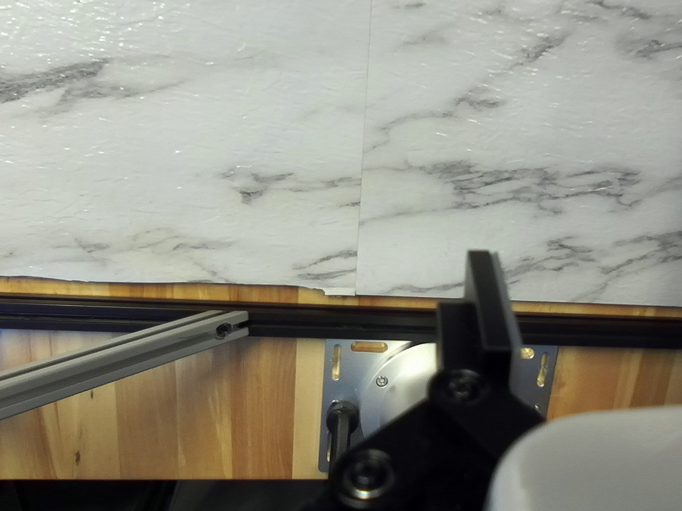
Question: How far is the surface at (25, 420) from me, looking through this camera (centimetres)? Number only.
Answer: 52.0

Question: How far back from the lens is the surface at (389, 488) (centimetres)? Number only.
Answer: 9.1

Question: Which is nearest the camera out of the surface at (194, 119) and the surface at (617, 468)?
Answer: surface at (617, 468)

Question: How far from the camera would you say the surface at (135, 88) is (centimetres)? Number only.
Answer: 43.6

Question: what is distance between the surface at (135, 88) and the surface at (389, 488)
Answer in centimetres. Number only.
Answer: 40.1

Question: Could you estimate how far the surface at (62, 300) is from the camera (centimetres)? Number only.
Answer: 48.6

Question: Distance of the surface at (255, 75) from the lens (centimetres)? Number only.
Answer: 43.3

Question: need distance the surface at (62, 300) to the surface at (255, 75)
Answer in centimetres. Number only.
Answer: 21.8

